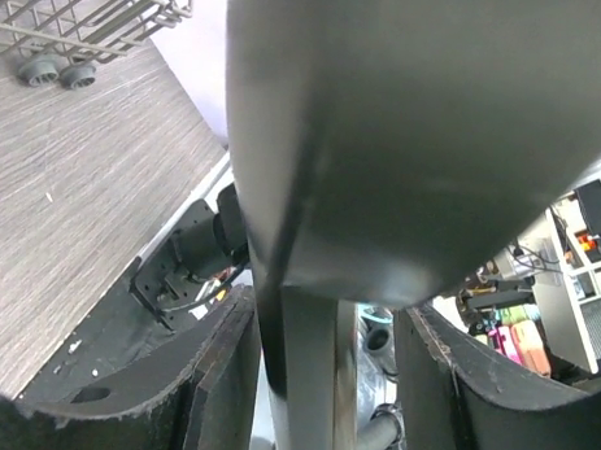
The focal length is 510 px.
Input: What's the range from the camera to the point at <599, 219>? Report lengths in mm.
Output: 885 millimeters.
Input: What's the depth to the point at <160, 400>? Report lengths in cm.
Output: 6.7 centimeters.
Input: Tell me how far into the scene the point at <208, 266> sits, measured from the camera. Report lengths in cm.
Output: 57.0 centimeters.
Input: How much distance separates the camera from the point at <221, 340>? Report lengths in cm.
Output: 9.9 centimeters.
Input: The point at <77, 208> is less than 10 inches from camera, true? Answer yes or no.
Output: No.
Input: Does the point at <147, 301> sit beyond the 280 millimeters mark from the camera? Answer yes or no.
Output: Yes.
